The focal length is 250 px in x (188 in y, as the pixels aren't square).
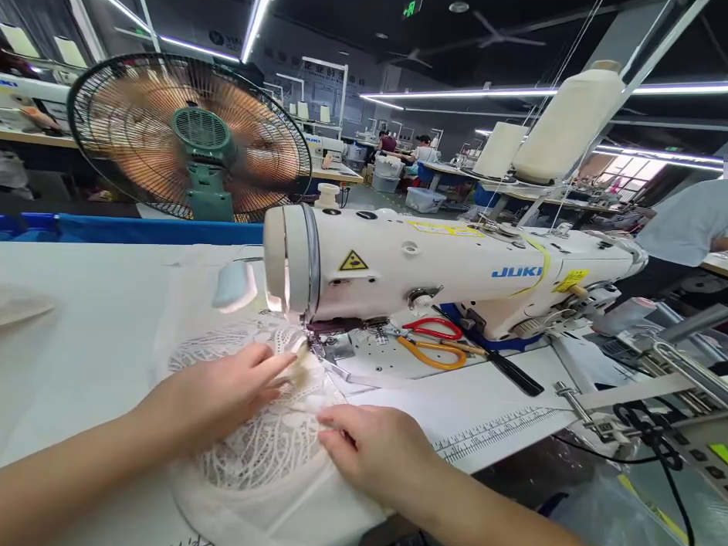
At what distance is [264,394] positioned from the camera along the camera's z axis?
0.824ft

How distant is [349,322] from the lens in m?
0.230

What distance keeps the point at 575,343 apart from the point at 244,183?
1060mm

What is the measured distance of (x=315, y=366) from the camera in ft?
1.006

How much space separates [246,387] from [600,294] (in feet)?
1.409

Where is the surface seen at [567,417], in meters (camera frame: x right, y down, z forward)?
(0.265, 0.250, 0.284)

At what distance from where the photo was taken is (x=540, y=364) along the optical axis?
14.03 inches

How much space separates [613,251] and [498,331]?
0.207 metres

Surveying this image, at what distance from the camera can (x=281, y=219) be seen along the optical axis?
17.0 cm

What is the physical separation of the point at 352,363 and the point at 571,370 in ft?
1.139

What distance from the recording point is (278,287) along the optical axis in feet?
0.555

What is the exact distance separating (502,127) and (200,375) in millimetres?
593

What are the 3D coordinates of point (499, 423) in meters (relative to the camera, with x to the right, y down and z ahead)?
(0.161, 0.237, 0.269)

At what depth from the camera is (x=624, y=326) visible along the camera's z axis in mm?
434

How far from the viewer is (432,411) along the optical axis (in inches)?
10.76

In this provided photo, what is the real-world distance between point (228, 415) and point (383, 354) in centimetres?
19.3

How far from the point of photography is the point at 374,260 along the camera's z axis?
0.575 ft

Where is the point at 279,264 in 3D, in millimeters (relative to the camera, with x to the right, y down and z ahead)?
(-52, -7, 164)
